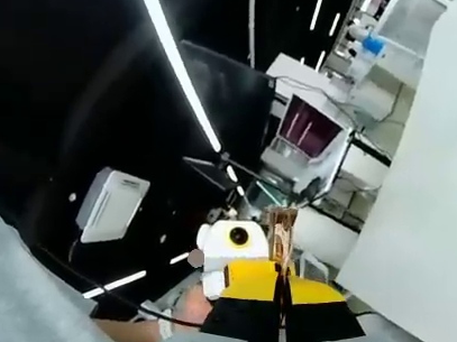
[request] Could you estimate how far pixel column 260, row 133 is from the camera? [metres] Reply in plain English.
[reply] I'd say 1.08 m.
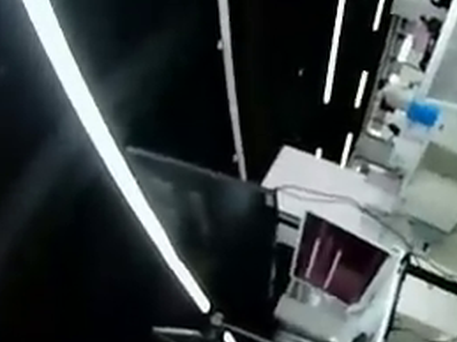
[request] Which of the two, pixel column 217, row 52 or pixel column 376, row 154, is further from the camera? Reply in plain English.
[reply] The more distant is pixel column 376, row 154.
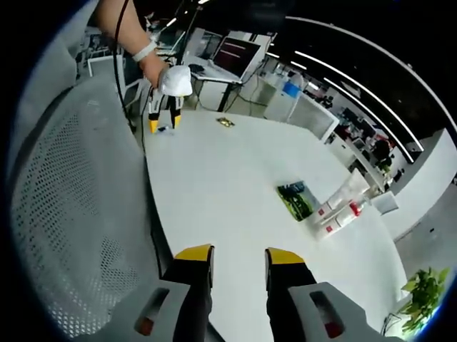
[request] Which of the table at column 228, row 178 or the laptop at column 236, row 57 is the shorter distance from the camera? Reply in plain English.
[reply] the table
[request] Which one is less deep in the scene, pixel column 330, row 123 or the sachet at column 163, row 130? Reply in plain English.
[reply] It's the sachet at column 163, row 130.
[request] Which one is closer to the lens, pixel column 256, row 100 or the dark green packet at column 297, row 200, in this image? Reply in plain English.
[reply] The closer one is the dark green packet at column 297, row 200.
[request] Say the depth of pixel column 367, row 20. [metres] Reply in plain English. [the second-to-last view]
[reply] It's roughly 5.57 m from the lens.
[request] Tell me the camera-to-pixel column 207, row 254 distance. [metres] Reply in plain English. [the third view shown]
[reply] 0.09 m, roughly.
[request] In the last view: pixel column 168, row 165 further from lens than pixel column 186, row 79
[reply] Yes
